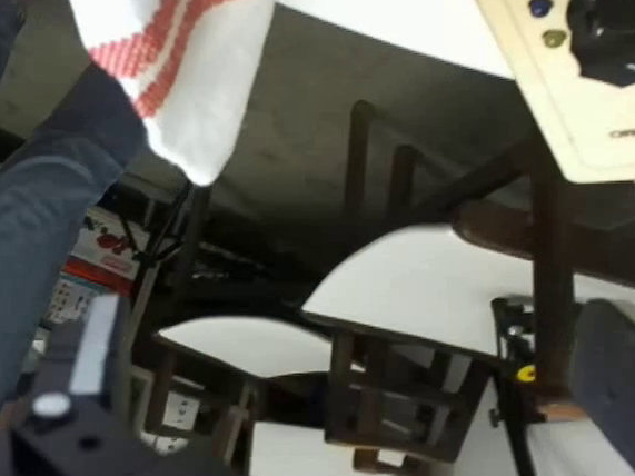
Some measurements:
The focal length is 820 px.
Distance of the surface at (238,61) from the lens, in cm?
21.7
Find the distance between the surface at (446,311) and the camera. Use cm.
130.7
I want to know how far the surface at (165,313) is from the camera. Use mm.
1851
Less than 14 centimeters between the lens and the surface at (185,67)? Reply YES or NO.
NO
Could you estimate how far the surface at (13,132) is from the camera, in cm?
195.9
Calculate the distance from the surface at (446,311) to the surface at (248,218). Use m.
0.966
